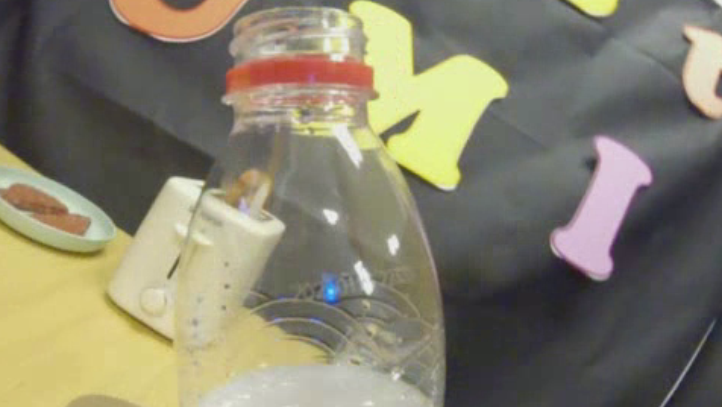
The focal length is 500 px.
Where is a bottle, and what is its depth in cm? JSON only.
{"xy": [308, 287], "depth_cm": 9.1}
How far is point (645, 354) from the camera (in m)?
0.842
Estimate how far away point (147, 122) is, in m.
0.801
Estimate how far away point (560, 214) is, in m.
0.827
